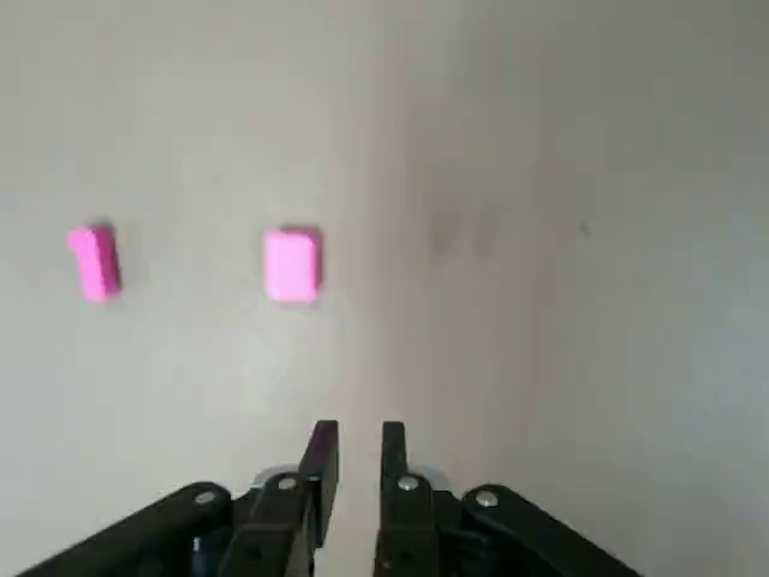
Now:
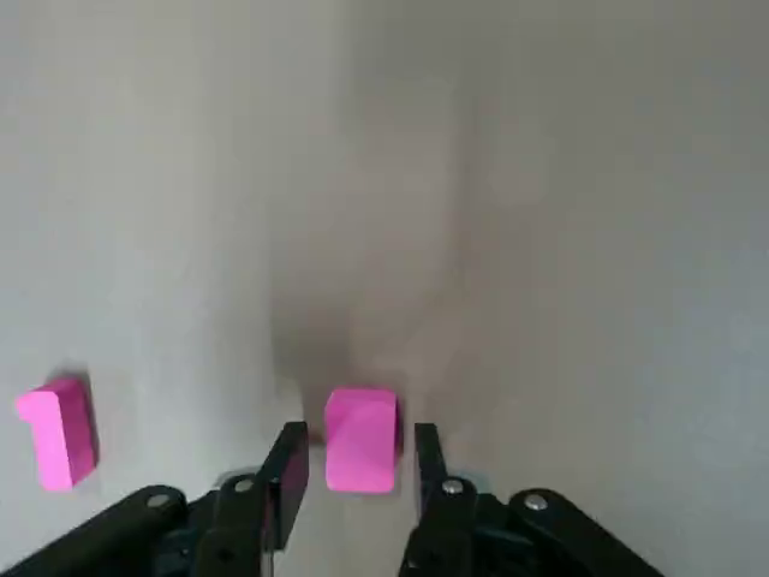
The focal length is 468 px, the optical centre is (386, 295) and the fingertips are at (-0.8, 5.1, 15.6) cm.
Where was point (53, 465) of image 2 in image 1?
[91, 284]
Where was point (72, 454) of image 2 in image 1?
[105, 280]
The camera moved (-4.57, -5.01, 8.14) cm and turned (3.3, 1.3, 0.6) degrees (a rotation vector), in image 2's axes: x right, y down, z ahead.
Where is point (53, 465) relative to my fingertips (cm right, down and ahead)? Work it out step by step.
Match in image 1: (91, 284)
Lens distortion: small
Without the rotation = (91, 284) rotated by (-3.3, -1.3, -0.6) degrees = (76, 314)
Shift in y = 314 - 465 = -151 px
Pixels from centre = 314 - 295 = 19 px
Depth = (focal length * move down - pixels from centre * move ahead) / shift = (468 * (-5.01) - 19 * 8.14) / (-151) = (-2344.68 - 154.66) / (-151) = -2499.34 / (-151) = 16.6 cm
Right of the camera ~ -12.0 cm
Down from the camera ~ 6.1 cm
From the fingertips = (right, down, depth) - fingertips = (-12.0, 6.1, 16.6) - (-0.8, 5.1, 15.6) = (-11.2, 1.0, 1.0) cm
Between the fingers? no
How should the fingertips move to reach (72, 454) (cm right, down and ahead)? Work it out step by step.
Match in image 1: (105, 280)
Lens distortion: small
Without the rotation = (105, 280) rotated by (-3.3, -1.3, -0.6) degrees = (90, 310)
Shift in y = 310 - 454 = -144 px
Pixels from centre = 310 - 295 = 15 px
Depth = (focal length * move down - pixels from centre * move ahead) / shift = (468 * (-5.01) - 15 * 8.14) / (-144) = (-2344.68 - 122.1) / (-144) = -2466.78 / (-144) = 17.1 cm
Right of the camera ~ -11.6 cm
Down from the camera ~ 5.9 cm
From the fingertips = (right, down, depth) - fingertips = (-11.6, 5.9, 17.1) - (-0.8, 5.1, 15.6) = (-10.8, 0.8, 1.5) cm
Between the fingers? no
